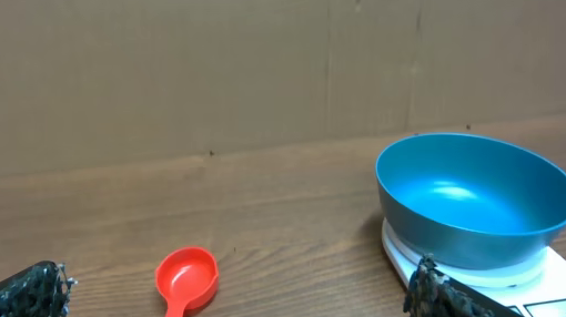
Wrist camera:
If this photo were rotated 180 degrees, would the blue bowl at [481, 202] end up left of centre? Yes
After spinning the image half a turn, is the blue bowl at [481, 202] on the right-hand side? No
